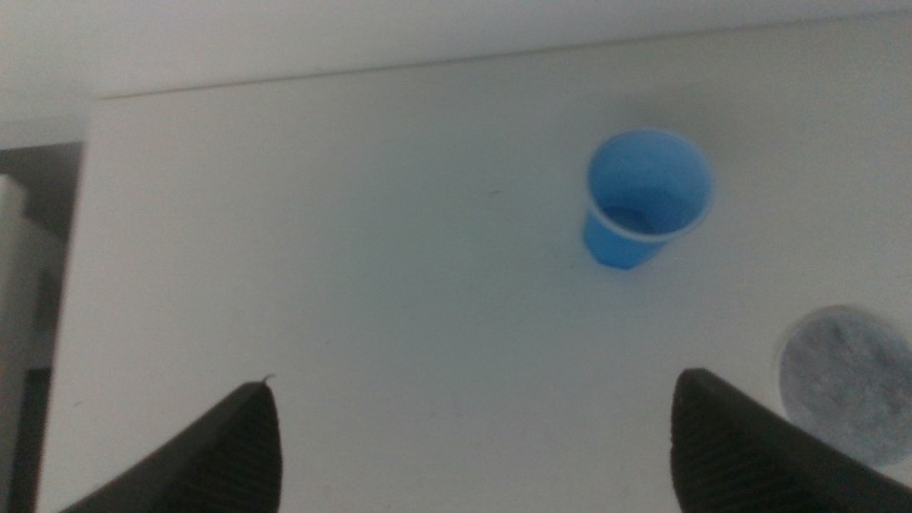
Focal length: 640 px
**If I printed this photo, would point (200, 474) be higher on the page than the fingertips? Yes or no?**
no

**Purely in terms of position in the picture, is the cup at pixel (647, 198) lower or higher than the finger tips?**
higher

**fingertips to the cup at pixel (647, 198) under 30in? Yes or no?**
yes

